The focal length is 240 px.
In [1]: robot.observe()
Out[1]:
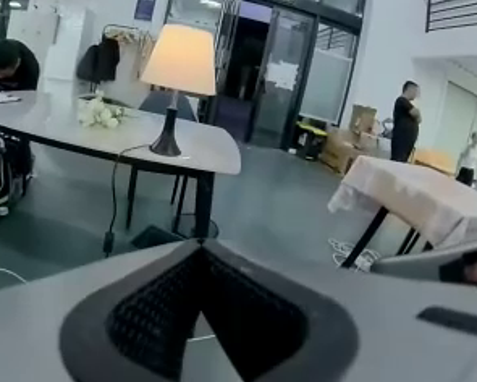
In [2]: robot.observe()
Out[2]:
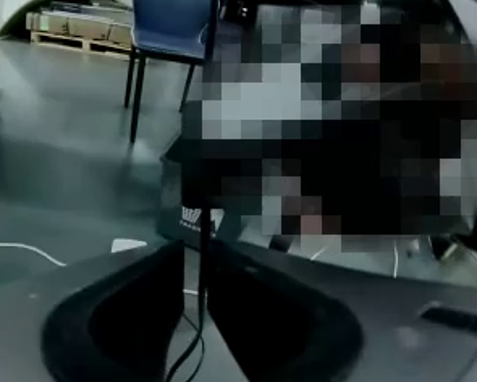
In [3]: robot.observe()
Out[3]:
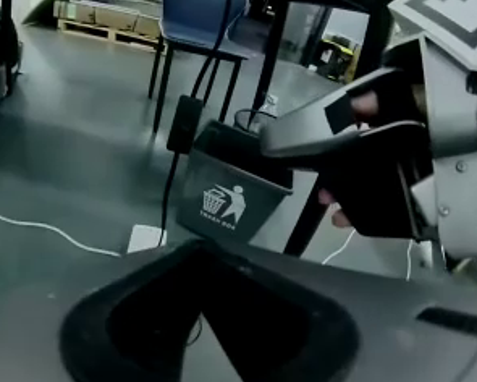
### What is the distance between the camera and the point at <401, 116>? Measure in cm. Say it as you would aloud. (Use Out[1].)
Two hundred ninety centimetres.

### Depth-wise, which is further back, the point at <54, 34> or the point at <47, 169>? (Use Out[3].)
The point at <54, 34>.

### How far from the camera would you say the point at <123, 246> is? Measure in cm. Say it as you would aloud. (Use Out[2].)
Sixty centimetres.

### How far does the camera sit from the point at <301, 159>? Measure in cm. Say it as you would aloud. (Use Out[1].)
Four hundred nineteen centimetres.

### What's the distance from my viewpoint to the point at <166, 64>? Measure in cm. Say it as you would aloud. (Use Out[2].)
One hundred ninety-six centimetres.

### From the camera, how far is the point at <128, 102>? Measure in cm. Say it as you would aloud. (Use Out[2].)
One hundred seventeen centimetres.

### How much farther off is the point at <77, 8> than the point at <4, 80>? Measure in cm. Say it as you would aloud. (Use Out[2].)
Fifty-three centimetres.

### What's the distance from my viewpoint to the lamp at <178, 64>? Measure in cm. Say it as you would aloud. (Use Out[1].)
Fifty-five centimetres.

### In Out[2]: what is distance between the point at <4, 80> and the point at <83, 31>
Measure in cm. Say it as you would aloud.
Ninety-seven centimetres.

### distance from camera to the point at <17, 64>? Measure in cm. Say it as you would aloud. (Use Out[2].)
One hundred twelve centimetres.

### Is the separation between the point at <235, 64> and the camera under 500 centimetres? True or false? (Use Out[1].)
True.

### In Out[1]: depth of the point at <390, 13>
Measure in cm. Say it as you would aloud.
Three hundred forty-five centimetres.

